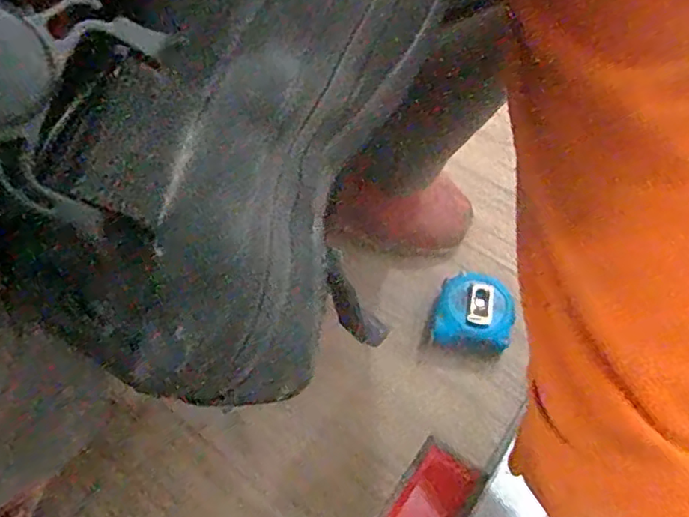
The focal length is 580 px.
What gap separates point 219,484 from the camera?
0.40 metres

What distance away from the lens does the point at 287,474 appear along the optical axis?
411mm

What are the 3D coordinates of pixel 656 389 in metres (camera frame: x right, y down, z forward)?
(0.111, 0.047, 0.210)

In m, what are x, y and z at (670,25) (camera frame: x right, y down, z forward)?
(0.098, -0.070, 0.176)

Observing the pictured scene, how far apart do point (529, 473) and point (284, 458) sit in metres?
0.19

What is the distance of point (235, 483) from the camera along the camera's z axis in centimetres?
40.3

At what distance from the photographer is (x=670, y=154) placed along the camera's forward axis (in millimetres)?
191

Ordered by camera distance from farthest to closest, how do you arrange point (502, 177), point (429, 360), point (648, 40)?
point (502, 177) → point (429, 360) → point (648, 40)

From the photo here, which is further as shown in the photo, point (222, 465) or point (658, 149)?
point (222, 465)

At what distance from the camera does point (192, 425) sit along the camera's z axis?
0.41 metres

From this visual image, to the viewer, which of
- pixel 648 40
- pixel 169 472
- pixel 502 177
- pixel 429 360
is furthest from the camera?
pixel 502 177

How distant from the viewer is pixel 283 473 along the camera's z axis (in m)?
0.41

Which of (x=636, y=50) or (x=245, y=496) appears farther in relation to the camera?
(x=245, y=496)

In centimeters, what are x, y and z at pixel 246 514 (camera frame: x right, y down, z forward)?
(-6.7, 17.5, 39.5)

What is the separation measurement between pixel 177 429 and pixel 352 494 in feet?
0.43

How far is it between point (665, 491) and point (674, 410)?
3.1cm

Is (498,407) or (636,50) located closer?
(636,50)

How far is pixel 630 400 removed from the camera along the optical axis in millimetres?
213

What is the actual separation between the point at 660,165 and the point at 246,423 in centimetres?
32.4

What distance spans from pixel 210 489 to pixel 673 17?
374 mm

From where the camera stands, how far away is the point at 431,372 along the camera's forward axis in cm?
44.6

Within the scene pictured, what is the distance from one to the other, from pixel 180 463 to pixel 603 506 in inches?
10.98

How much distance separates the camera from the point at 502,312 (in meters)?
0.45
